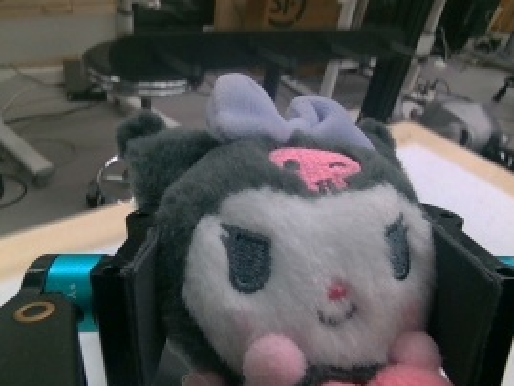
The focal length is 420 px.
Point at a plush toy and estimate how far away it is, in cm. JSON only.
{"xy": [295, 253], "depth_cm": 7.8}
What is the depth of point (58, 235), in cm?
38.3
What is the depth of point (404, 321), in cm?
8.1
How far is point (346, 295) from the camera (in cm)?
7.8
